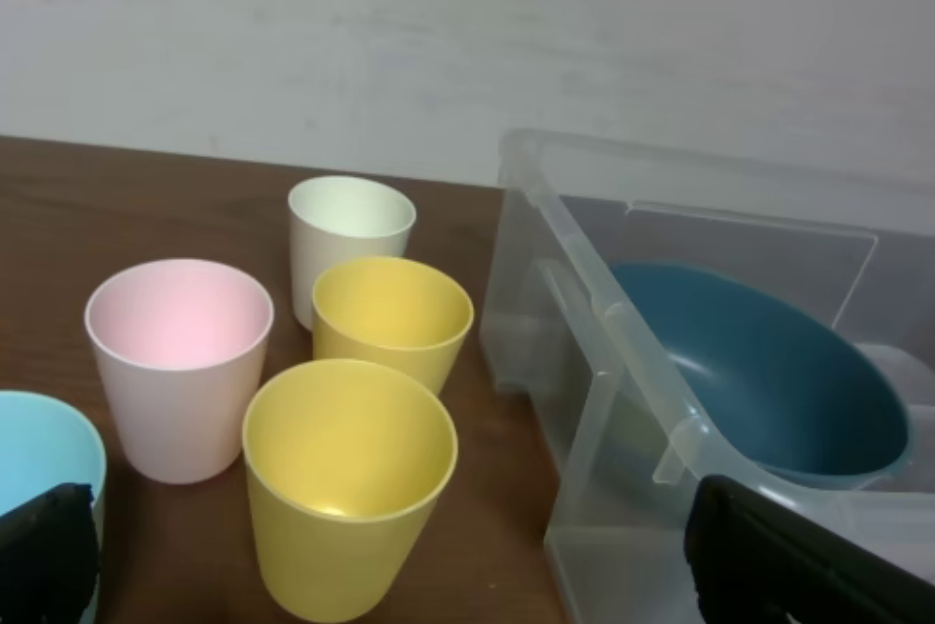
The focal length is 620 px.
To widen the gap between the white cup at (352, 214) and the pink cup at (178, 317) by moving only the pink cup at (178, 317), should it be shoved right or left in the image?
Answer: Left
Suppose the pink cup at (178, 317) stays put and the white cup at (352, 214) gets nudged away from it. Seen from the camera, does the white cup at (352, 214) slide left or right?
Answer: Right
Which has less clearance from the photo's top edge, the pink cup at (178, 317) or the white cup at (352, 214)?
Answer: The white cup
Rejecting the object shown higher in the frame, which of the white cup at (352, 214) or the pink cup at (178, 317) would be chosen?
Answer: The pink cup
